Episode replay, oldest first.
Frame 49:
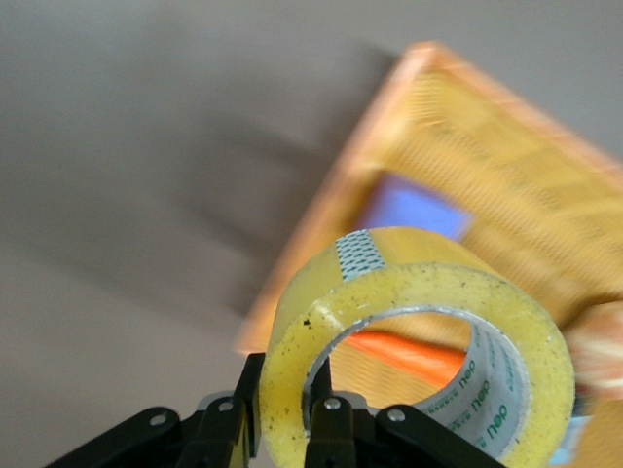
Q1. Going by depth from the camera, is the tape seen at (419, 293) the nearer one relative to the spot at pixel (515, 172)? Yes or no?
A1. Yes

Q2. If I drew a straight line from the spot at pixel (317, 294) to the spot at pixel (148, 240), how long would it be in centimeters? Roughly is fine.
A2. 29

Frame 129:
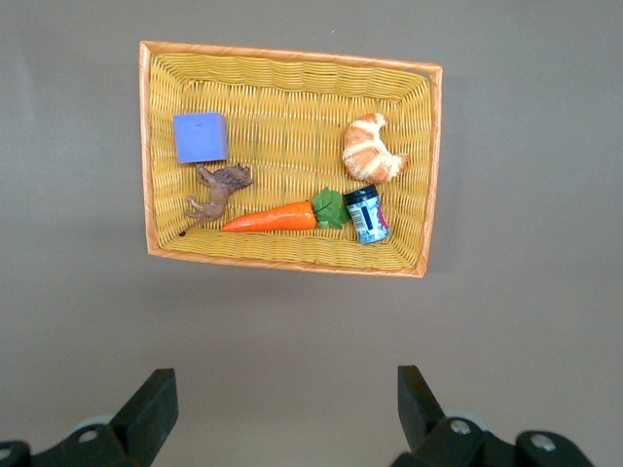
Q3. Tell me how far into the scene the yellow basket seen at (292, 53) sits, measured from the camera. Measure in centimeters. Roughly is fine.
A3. 47

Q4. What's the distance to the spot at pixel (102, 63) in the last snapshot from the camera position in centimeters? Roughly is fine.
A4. 54

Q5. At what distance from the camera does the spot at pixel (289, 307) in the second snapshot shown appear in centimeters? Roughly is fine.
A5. 59

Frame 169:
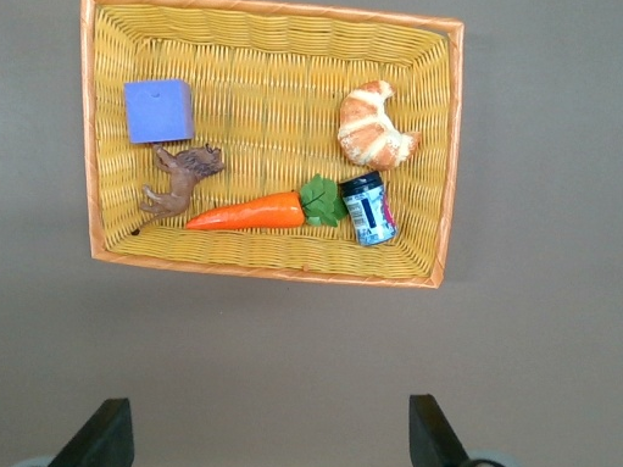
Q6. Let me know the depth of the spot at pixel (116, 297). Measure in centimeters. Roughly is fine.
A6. 58

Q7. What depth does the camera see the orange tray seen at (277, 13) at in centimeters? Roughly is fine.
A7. 47

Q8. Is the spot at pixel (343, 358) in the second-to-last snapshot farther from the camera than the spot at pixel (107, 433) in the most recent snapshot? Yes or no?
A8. Yes

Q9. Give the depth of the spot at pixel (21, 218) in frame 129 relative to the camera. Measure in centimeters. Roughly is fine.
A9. 57

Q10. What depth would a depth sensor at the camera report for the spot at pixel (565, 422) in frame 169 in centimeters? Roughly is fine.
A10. 62

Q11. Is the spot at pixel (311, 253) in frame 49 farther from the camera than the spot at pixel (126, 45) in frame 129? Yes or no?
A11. No

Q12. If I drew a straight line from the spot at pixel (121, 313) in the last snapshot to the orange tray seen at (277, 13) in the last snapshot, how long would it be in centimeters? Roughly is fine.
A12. 39

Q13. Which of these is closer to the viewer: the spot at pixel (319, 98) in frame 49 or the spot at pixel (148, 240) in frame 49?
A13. spot at pixel (319, 98) in frame 49

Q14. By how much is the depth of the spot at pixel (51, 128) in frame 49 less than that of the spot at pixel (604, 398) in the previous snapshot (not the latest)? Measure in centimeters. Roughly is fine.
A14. 28

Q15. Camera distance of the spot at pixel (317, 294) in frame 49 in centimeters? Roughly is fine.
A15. 12

